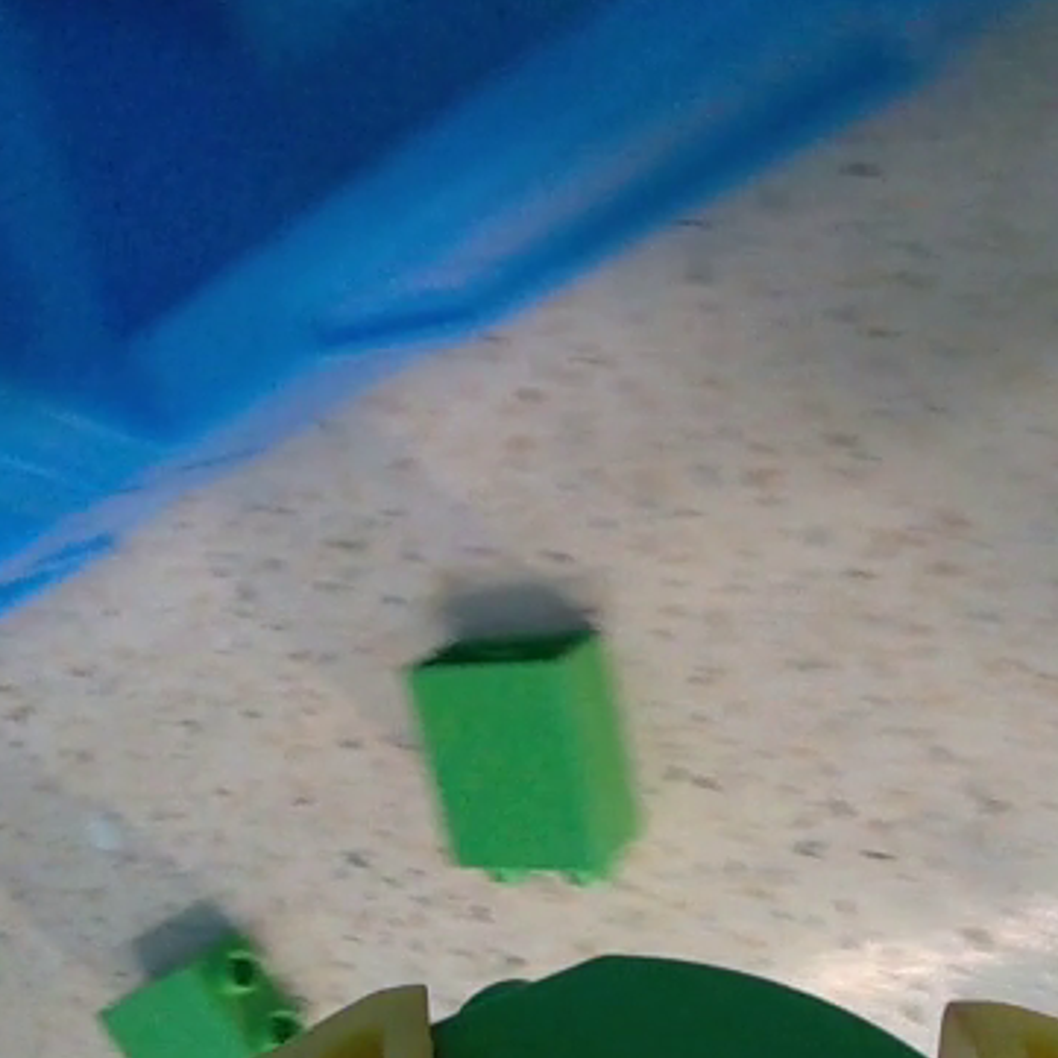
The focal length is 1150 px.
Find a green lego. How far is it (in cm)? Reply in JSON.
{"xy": [523, 731], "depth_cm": 19.0}
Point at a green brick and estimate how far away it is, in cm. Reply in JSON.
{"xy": [215, 1012], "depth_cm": 24.3}
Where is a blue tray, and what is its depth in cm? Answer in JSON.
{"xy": [118, 197], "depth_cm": 14.3}
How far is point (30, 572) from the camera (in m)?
0.189
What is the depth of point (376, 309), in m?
0.134
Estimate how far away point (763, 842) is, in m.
0.198
